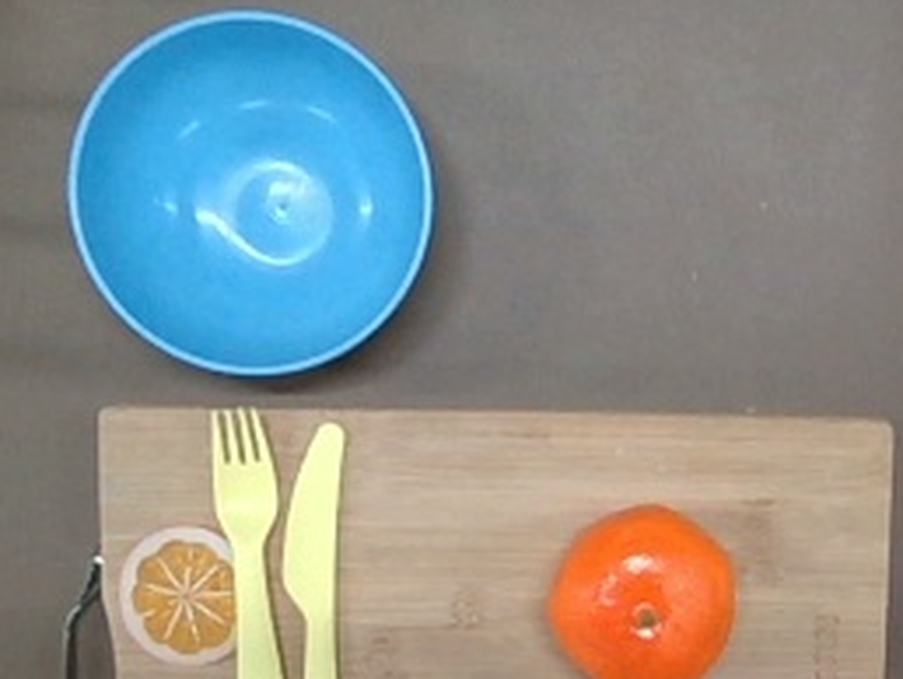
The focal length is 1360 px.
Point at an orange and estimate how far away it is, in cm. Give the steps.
Position in the image: (638, 607)
Edge pixels: (593, 678), (696, 524)
Size in pixels = sqrt((696 - 593)**2 + (678 - 524)**2) = 185 px
Real size ~ 7.2 cm
Distance = focal length * real size / size in pixels = 1360 * 7.2 / 185 = 52.9 cm
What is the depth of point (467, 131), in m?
0.562
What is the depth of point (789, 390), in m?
0.584
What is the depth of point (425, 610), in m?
0.568
